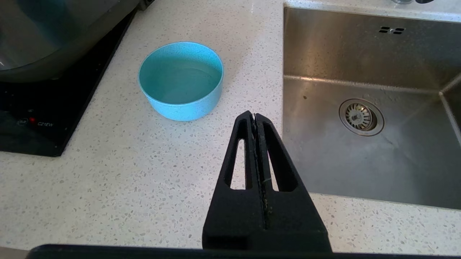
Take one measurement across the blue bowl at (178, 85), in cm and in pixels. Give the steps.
Physical span ≈ 11.4 cm
Opposite edges: (175, 120), (184, 41)
Apparent span = √((184 − 175)² + (120 − 41)²) = 80 px
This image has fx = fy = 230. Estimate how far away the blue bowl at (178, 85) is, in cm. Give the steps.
Depth = focal length × physical span ÷ apparent span = 230 × 11.4 ÷ 80 = 32.8 cm
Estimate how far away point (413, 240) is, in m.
0.245
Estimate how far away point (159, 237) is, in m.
0.247
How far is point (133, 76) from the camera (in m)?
0.356
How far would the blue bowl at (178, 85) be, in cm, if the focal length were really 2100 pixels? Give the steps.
Depth = focal length × physical span ÷ apparent span = 2100 × 11.4 ÷ 80 = 299.2 cm
